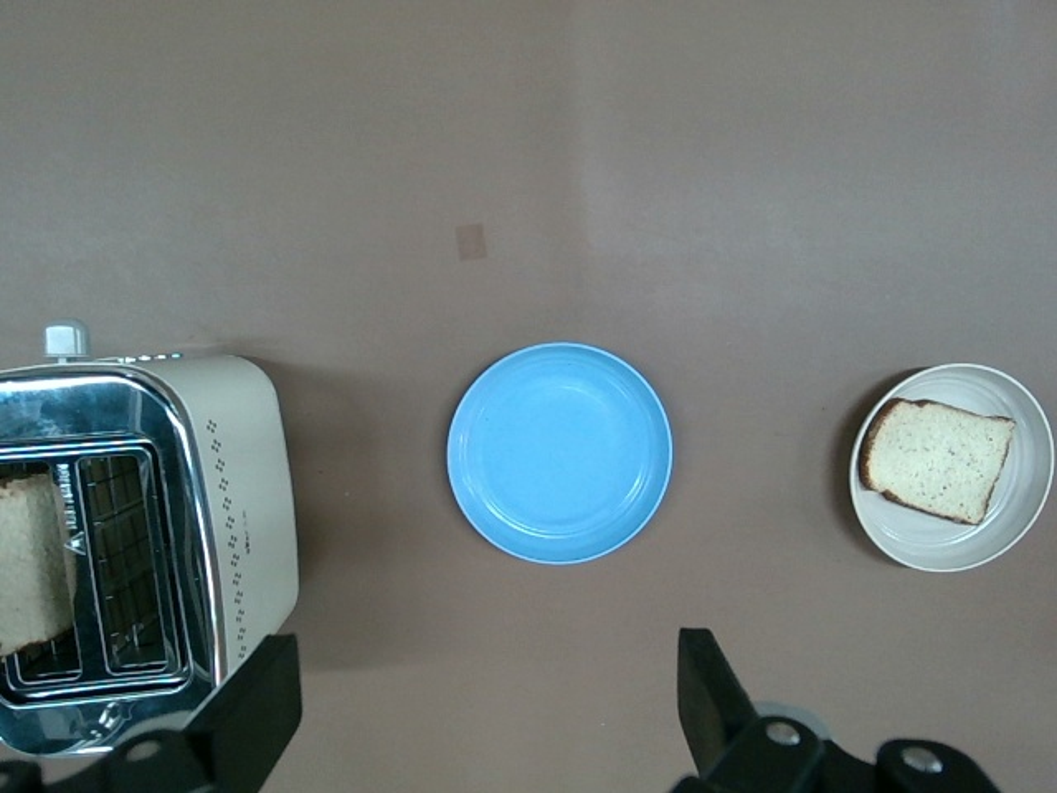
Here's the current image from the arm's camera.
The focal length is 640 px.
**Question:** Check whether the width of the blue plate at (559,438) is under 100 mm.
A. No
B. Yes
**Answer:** A

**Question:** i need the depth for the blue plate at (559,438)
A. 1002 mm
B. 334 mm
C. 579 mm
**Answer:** C

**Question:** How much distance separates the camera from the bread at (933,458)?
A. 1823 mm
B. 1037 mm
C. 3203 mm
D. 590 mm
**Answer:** D

